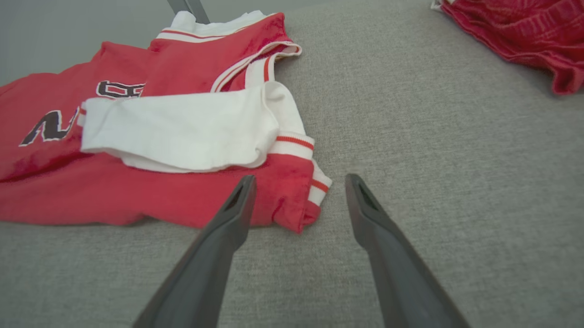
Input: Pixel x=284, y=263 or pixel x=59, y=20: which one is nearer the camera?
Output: Pixel x=284, y=263
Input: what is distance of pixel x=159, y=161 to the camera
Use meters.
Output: About 0.129 metres
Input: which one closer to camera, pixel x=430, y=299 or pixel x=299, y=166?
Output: Pixel x=430, y=299
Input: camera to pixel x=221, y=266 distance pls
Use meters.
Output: About 0.071 metres
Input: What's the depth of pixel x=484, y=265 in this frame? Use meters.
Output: About 0.093 metres
